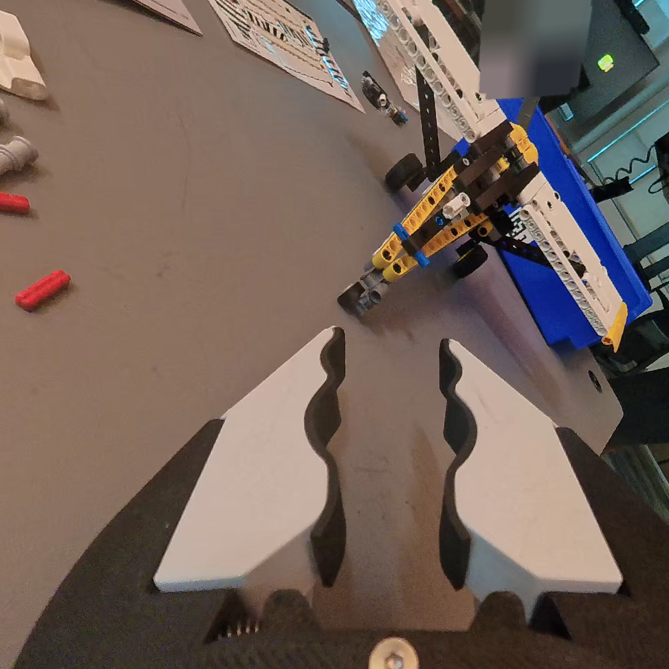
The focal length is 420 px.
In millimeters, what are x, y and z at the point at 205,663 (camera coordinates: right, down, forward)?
(-15, 40, 49)

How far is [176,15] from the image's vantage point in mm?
265

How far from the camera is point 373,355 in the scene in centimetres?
22.3

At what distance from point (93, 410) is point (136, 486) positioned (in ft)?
0.079

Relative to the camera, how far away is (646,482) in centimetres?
311.5

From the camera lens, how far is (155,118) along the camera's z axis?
211 millimetres

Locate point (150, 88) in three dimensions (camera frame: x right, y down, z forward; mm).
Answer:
(-79, -108, 220)

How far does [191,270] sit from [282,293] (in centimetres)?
4.1

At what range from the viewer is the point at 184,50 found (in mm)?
255

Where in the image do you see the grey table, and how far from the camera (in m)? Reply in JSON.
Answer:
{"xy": [204, 215], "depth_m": 0.198}

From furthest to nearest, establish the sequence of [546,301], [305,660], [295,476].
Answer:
1. [546,301]
2. [295,476]
3. [305,660]

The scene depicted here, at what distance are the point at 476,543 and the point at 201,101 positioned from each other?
24.9cm

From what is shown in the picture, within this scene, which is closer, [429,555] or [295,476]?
[295,476]

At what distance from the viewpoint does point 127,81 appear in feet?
0.693

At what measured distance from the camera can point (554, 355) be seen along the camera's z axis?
0.445 metres

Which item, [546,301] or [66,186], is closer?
[66,186]

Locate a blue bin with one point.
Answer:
[591, 220]

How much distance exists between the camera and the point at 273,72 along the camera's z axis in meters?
0.317

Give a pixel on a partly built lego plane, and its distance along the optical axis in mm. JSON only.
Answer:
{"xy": [463, 199], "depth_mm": 218}

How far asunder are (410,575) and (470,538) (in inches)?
4.63
